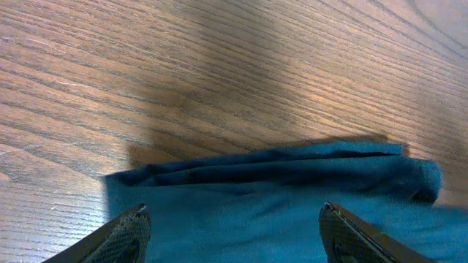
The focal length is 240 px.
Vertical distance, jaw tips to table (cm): 9
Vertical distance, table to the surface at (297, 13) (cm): 0
